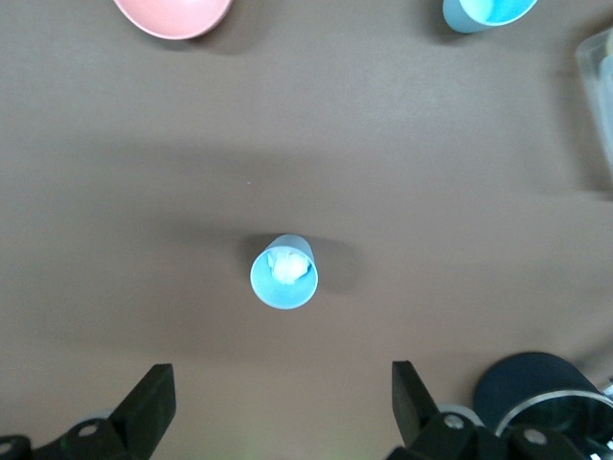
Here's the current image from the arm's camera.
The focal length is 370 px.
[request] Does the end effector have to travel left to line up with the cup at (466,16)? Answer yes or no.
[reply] no
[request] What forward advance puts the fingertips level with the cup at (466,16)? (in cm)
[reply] 21.6 cm forward.
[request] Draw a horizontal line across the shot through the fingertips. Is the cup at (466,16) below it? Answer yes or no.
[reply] No.
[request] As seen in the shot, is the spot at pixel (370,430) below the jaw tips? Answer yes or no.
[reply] Yes.
